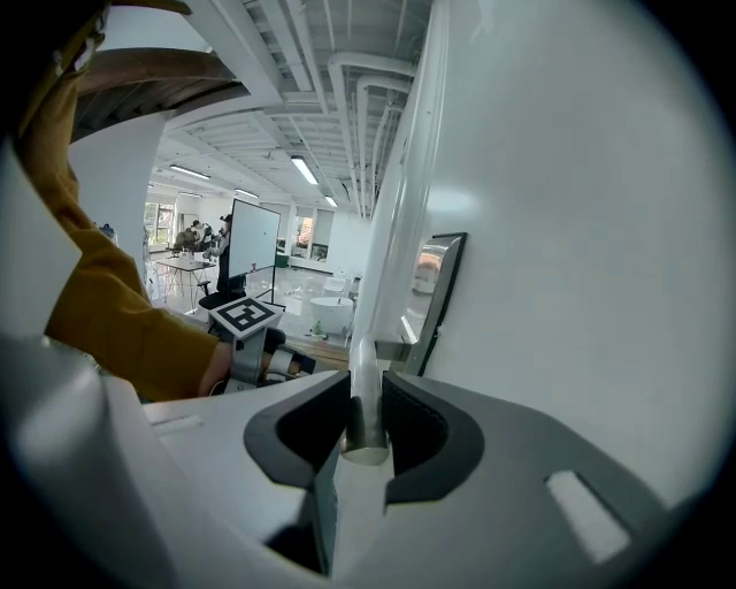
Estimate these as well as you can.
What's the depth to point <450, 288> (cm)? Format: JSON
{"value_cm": 14.2}
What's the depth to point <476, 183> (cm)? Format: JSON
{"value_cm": 12.0}
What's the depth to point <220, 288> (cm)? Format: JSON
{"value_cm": 196.0}
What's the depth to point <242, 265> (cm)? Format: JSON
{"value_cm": 181.7}
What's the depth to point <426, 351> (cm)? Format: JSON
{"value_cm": 15.8}
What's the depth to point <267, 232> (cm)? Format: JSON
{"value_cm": 221.0}
